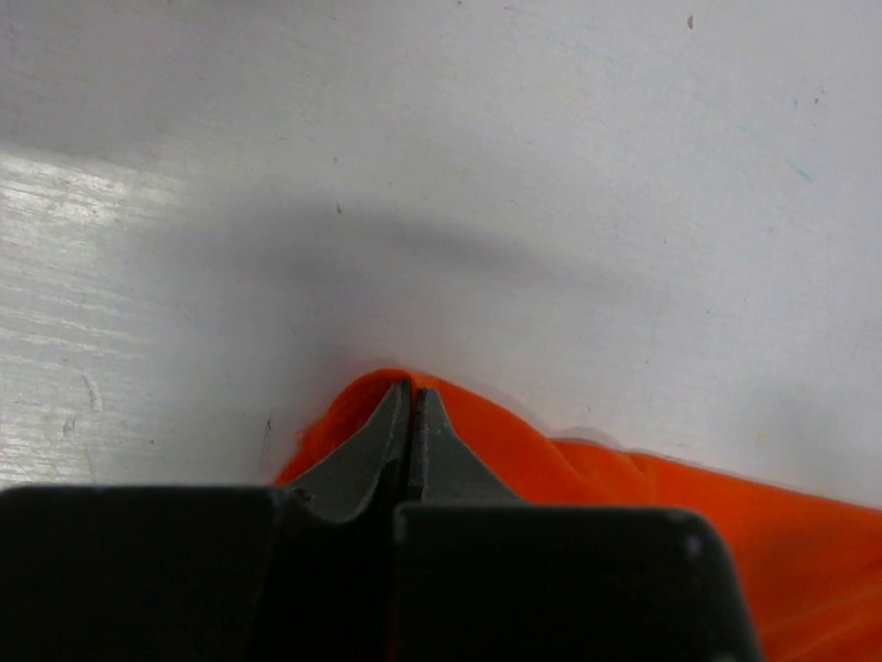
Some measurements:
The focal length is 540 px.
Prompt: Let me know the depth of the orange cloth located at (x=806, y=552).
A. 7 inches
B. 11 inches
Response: B

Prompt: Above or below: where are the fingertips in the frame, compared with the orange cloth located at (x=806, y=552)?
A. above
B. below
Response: A

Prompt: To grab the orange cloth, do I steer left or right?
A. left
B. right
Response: B

